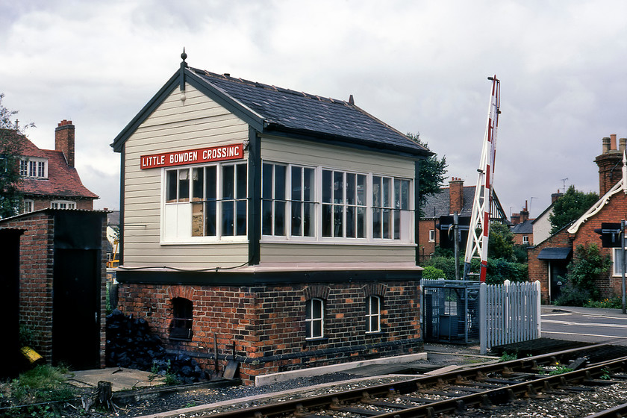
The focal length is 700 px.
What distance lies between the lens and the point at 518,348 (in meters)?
15.2

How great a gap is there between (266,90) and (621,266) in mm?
21644

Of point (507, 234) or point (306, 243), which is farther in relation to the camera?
point (507, 234)

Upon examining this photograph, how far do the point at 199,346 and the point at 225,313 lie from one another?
0.95 m

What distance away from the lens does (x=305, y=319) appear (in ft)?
43.3

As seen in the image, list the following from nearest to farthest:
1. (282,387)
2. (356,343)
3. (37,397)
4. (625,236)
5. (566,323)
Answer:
(37,397) → (282,387) → (356,343) → (566,323) → (625,236)

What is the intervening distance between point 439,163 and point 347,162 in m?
30.2

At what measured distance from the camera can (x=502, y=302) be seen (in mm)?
16406

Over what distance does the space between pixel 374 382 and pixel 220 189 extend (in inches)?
176

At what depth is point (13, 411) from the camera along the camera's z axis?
8828mm

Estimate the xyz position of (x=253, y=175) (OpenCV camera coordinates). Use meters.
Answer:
(-1.06, -0.60, 12.44)

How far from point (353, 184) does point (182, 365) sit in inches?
193

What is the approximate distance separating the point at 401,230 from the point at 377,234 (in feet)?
2.66

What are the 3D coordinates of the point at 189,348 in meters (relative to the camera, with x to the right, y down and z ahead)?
(-2.33, 2.61, 13.21)

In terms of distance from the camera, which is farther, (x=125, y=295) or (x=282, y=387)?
(x=125, y=295)

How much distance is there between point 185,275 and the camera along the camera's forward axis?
1337cm

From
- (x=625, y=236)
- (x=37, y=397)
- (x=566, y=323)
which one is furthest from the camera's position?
(x=625, y=236)

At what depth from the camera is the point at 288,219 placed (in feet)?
43.0

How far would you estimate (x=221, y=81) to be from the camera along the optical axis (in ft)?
46.5

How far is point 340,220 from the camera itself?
558 inches

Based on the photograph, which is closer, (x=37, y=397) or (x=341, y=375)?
(x=37, y=397)

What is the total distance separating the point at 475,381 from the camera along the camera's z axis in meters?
12.0

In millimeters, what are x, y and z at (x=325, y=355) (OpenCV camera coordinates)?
(219, 2781, 13352)
